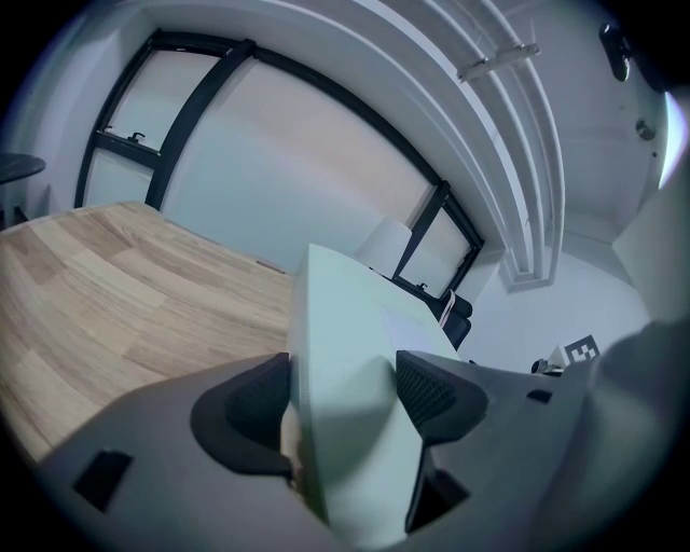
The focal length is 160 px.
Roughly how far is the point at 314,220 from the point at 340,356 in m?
0.966

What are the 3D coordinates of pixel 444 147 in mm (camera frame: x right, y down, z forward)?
(589, -769, 731)

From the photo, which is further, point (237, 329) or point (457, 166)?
point (457, 166)

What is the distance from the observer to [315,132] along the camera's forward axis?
75.2cm

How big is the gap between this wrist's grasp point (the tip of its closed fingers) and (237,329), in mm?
269

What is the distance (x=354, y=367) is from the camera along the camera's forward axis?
0.081 metres

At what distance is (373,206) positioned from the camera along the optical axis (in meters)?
1.032

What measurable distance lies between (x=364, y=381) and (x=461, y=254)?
1.884m

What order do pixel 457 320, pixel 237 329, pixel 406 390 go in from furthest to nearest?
pixel 457 320
pixel 237 329
pixel 406 390

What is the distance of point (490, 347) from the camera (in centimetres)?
168.3

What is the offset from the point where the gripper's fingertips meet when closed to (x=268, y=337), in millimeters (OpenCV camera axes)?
(-163, 72, 189)

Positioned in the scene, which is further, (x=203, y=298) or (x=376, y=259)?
(x=376, y=259)

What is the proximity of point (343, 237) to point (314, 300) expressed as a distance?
0.984 metres

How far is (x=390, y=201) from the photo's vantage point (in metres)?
1.055

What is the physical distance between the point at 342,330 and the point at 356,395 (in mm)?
37

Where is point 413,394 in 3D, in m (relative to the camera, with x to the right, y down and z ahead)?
(0.034, 0.059, 0.067)

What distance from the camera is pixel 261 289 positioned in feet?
1.412

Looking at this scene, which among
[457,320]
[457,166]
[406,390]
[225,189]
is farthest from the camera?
[457,320]

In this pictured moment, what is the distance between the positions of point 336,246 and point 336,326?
987 millimetres

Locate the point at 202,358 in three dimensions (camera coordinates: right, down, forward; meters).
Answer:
(-0.210, 0.121, 0.177)

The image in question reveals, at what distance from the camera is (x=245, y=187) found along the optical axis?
75.6cm

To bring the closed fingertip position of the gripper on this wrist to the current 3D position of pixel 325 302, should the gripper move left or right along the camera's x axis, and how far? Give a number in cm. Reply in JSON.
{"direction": "left", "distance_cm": 2.1}

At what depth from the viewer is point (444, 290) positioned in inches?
62.88

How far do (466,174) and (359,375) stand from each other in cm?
129.5

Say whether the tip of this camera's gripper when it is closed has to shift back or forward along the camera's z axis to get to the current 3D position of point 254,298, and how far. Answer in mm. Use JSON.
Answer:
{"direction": "forward", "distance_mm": 272}

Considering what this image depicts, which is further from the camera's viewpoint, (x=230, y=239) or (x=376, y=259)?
(x=230, y=239)

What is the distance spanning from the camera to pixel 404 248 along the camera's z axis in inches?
19.59
